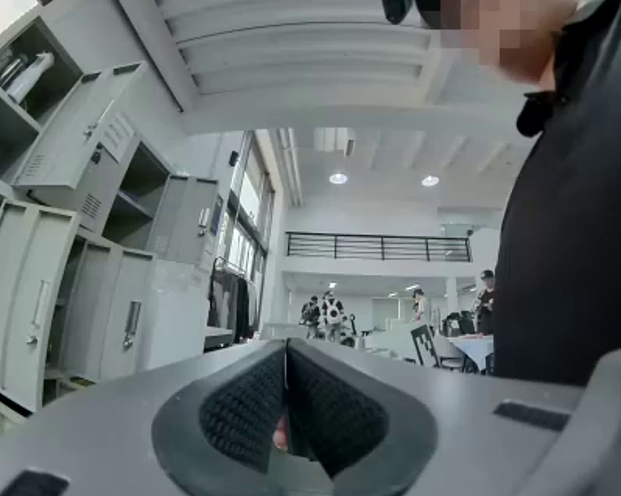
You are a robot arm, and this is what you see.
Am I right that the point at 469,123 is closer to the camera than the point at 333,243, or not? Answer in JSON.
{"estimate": true}

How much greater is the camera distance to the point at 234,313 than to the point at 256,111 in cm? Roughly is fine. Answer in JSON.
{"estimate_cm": 102}

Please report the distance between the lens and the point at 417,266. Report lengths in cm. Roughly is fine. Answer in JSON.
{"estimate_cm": 623}

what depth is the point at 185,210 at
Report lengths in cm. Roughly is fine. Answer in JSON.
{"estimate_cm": 97}

